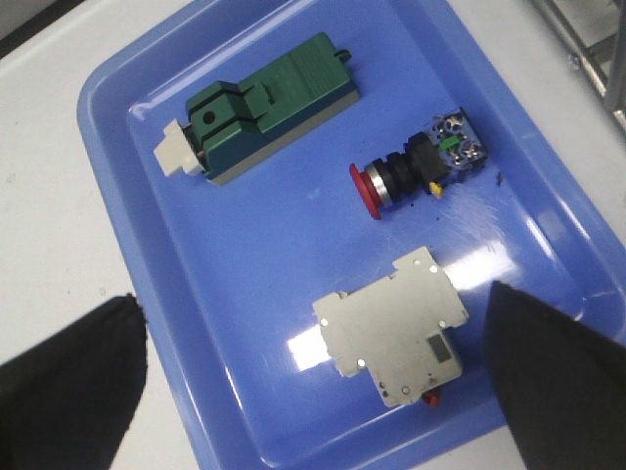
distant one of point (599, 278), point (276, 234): Point (276, 234)
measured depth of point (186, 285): 339 mm
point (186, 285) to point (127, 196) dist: 78 mm
